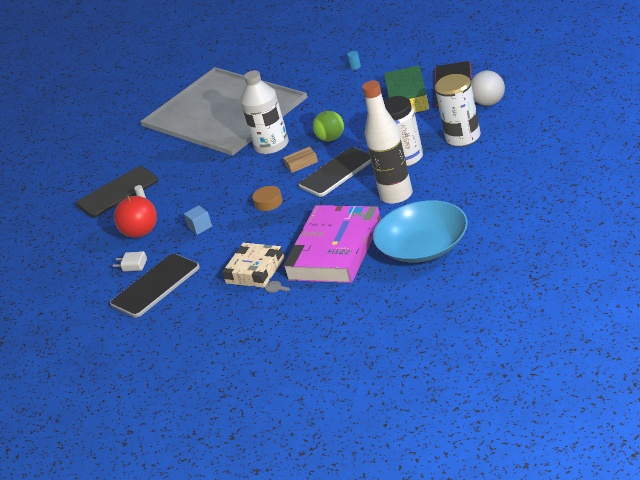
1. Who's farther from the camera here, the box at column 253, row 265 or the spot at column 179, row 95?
The spot at column 179, row 95
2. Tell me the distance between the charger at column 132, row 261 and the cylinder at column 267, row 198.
0.27m
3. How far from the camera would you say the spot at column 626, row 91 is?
2.95m
